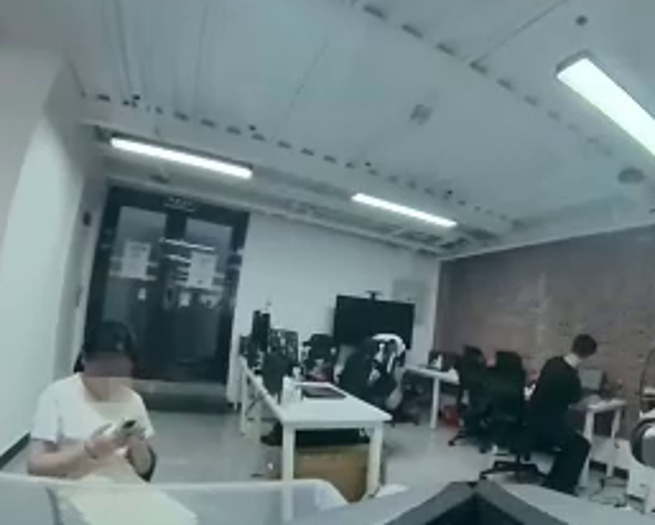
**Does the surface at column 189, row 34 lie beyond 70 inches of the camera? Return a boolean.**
true

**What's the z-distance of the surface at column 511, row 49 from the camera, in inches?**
74 inches

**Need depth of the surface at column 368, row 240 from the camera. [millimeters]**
5550 millimeters

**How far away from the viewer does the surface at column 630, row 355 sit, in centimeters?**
265 centimeters

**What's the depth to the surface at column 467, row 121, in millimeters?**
2721 millimeters

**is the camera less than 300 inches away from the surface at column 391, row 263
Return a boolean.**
true

